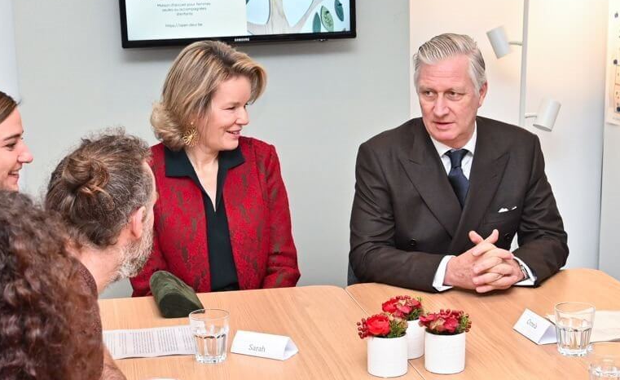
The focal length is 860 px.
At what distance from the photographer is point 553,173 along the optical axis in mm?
4889

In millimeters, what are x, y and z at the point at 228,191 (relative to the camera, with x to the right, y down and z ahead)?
(-298, 4, 3136)

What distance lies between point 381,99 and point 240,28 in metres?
0.76

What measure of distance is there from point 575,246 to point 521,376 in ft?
10.4

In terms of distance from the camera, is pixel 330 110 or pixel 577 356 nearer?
pixel 577 356

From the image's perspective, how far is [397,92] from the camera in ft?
13.7

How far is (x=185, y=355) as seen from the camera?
221 centimetres

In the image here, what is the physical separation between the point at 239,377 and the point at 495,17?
3.16 m

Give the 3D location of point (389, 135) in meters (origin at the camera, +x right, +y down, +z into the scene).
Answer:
(0.29, -0.20, 3.15)

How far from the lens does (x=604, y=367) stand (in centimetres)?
186

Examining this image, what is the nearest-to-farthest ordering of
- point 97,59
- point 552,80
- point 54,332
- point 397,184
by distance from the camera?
point 54,332
point 397,184
point 97,59
point 552,80

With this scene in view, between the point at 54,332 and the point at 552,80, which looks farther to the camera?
the point at 552,80

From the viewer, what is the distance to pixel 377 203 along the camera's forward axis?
3.03 m

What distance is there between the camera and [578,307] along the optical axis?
86.4 inches

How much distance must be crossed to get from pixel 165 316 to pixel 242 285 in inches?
24.3

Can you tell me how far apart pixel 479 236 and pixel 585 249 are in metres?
2.49

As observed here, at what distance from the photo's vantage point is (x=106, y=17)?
154 inches

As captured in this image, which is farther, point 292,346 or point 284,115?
point 284,115

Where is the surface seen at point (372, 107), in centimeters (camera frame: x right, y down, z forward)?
(31, -40, 419)

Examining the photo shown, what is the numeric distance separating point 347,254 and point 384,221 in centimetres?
131

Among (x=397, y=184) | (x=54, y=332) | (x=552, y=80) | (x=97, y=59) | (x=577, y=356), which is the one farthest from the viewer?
(x=552, y=80)

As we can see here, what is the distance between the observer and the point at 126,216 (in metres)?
2.16

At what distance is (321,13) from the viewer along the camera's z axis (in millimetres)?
4030
